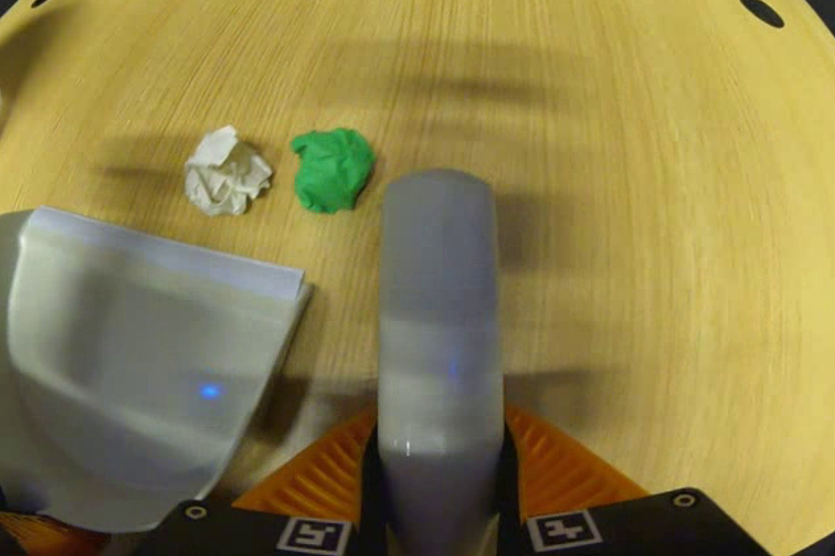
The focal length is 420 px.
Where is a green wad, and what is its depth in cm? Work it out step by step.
Position in the image: (333, 168)
Edges: (294, 174), (373, 167)
Span in pixels = √((373 - 294)² + (174 - 167)²) = 79 px
Real span ≈ 3.3 cm
Depth = focal length · real span / span in pixels = 420 · 3.3 / 79 = 17.5 cm
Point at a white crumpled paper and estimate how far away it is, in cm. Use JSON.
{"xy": [226, 172], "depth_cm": 16.7}
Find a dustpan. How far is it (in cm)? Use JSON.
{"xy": [118, 361], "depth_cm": 15.4}
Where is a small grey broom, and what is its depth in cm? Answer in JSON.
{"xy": [437, 295], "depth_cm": 11.4}
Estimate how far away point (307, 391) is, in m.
0.154
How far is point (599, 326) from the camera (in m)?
0.165
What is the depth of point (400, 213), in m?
0.126
